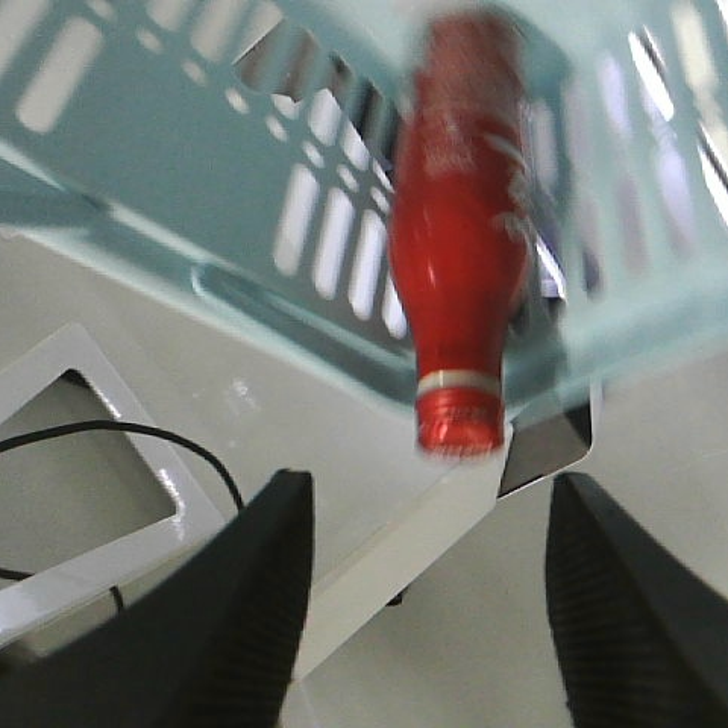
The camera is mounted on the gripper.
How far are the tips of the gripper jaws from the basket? That's about 187mm.
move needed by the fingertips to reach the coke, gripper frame I'd say 9mm right, 8mm up and 142mm forward.
